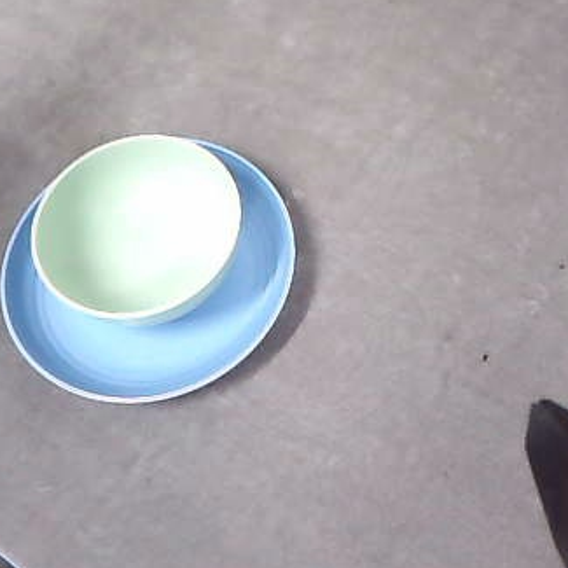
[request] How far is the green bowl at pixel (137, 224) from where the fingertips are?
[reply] Around 42.7cm
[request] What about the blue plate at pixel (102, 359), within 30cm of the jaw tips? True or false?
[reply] False
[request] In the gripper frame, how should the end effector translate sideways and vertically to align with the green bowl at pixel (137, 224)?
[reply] 6.9cm left, then 11.5cm down
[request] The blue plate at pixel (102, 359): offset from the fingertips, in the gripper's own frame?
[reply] 8.8cm left, then 18.4cm down, then 34.2cm forward
